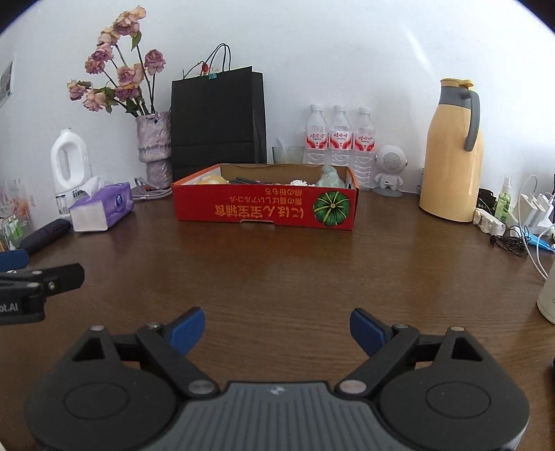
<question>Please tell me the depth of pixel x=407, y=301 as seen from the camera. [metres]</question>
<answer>0.250</answer>
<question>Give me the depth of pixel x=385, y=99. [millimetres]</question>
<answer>572</answer>
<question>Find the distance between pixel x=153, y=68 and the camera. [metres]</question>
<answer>0.502</answer>
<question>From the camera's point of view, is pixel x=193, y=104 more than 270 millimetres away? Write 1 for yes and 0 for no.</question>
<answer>1</answer>
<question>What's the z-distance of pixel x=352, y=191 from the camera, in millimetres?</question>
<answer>382</answer>
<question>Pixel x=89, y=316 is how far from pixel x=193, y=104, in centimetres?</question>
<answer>59.2</answer>
